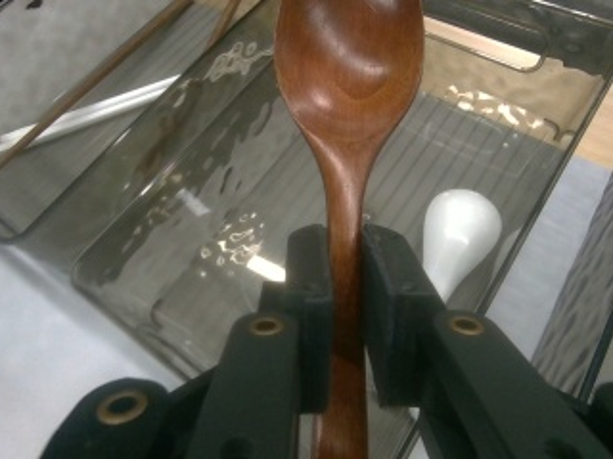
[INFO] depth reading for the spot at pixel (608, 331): 15.2 cm
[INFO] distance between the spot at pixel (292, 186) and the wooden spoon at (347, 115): 18.9 cm
